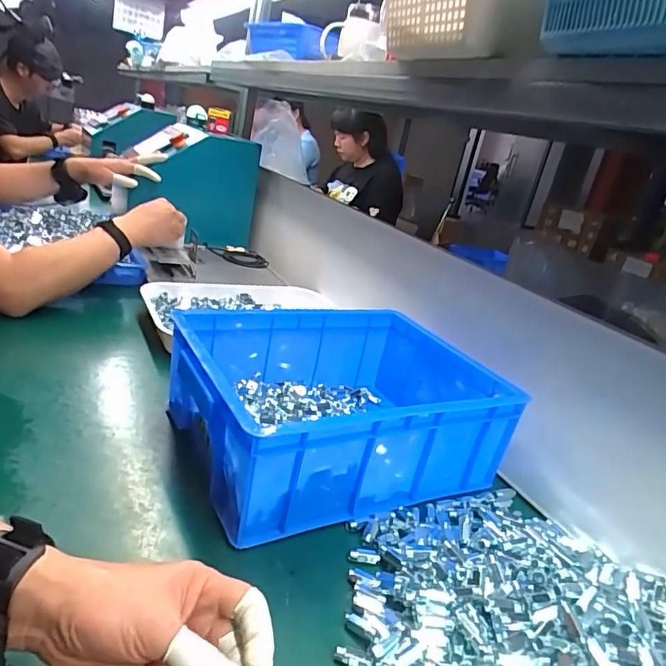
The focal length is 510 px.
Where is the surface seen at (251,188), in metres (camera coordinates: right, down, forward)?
(-0.212, -0.373, 1.323)

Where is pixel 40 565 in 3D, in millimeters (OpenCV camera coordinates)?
(-173, 137, 296)

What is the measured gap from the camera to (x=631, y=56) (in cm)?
40.7

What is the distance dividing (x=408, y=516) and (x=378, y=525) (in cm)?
3.6

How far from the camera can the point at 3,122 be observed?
6.487 ft

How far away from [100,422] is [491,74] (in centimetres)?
57.6

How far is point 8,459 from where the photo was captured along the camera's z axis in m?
0.489

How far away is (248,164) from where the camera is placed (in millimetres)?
1265

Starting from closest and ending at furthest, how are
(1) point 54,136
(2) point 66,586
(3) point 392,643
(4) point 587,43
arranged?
(2) point 66,586 → (3) point 392,643 → (4) point 587,43 → (1) point 54,136

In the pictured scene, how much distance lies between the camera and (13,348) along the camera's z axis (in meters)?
0.703

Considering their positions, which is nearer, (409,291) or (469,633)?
(469,633)

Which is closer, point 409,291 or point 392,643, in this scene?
point 392,643

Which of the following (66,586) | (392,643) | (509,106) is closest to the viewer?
(66,586)

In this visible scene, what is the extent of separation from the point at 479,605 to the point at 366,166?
2.073 metres

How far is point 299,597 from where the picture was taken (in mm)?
426

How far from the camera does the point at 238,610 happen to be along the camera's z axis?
32.4 cm

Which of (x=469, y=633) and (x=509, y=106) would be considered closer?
(x=469, y=633)

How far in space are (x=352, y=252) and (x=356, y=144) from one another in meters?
1.402

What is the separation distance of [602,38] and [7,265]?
30.06 inches

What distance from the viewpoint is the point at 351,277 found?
99.0 centimetres

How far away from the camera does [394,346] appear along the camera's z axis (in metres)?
0.765

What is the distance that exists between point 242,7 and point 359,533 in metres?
2.429

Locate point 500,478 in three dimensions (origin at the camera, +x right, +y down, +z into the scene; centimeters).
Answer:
(19.9, 17.3, 61.9)
